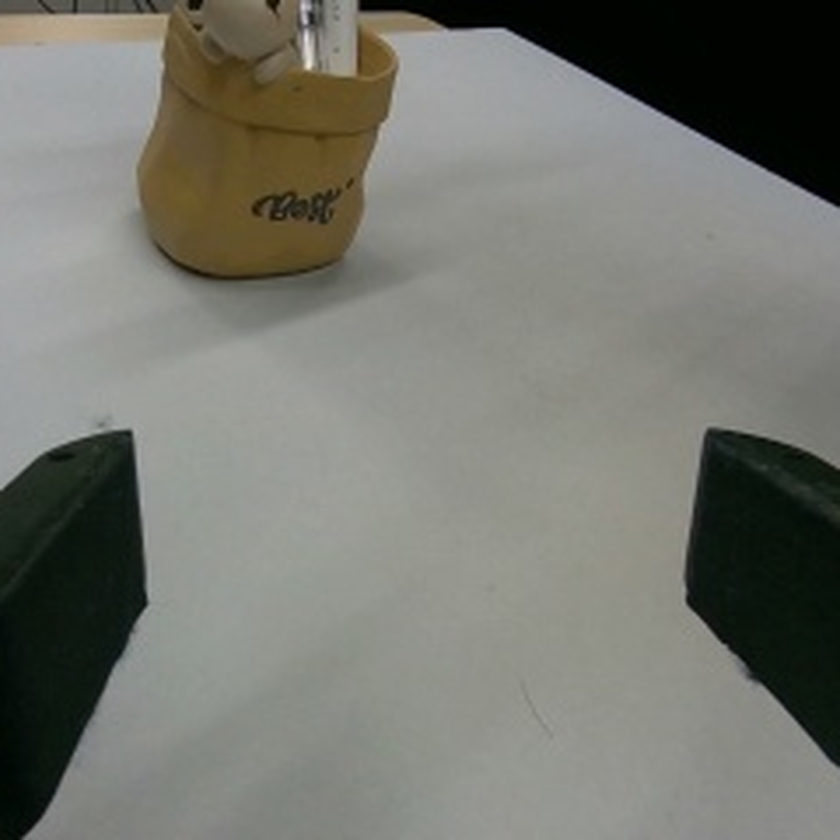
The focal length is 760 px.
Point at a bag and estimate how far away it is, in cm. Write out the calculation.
Position in the image: (257, 152)
Opposite edges: (157, 124), (365, 169)
Apparent size = sqrt((365 - 157)^2 + (169 - 124)^2) = 213 px
True size: about 7.3 cm
Depth = focal length * true size / apparent size = 760 * 7.3 / 213 = 26.0 cm
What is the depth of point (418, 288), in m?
0.31
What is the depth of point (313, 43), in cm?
26.9
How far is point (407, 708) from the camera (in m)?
0.17
